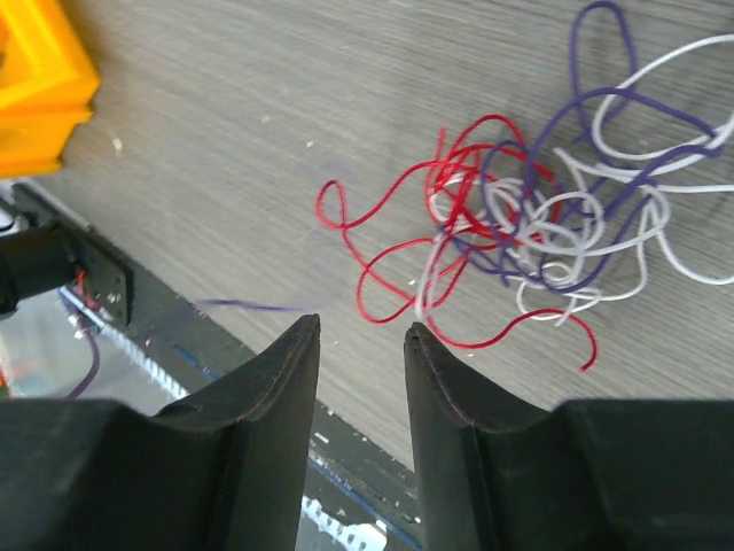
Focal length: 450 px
**Compared with the jaws, is the yellow plastic bin at <40, 80> on the left or the right?**
left

**Determine the axial distance between the fingertips and the yellow plastic bin at <40, 80>. Measure in millimeters. Just the number.**
206

